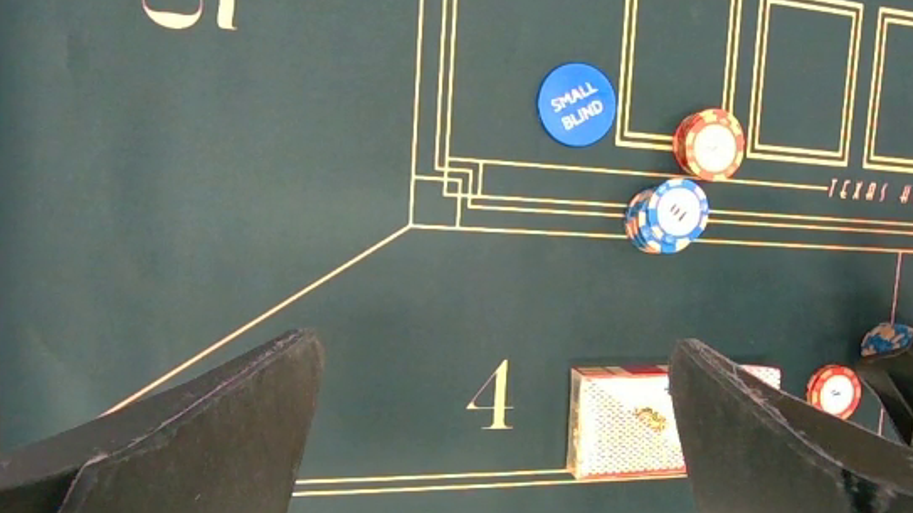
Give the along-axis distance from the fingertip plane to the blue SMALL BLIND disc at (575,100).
24.7 centimetres.
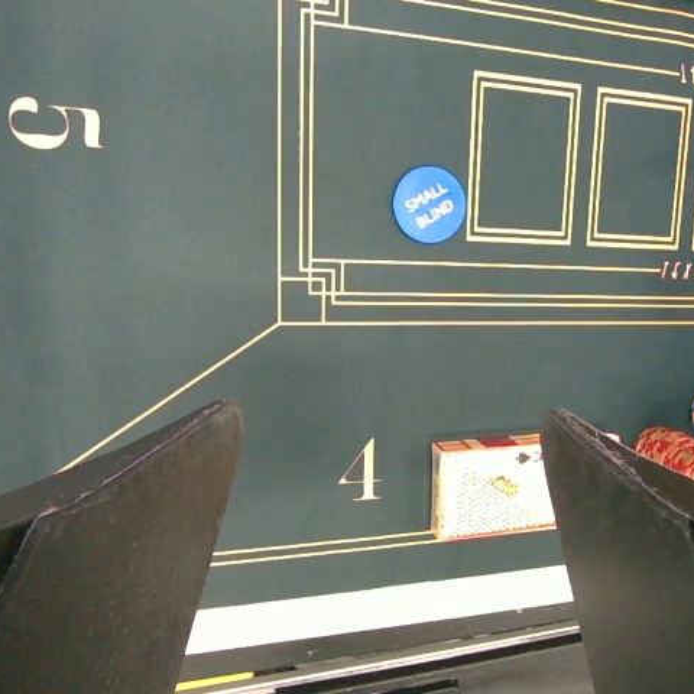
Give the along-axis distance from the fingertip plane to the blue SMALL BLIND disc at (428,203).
22.5 centimetres.
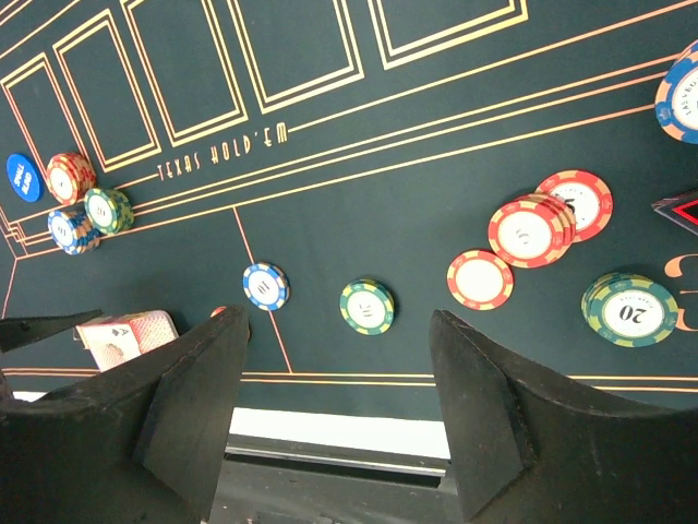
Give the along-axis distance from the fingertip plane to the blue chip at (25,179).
25.7 centimetres.
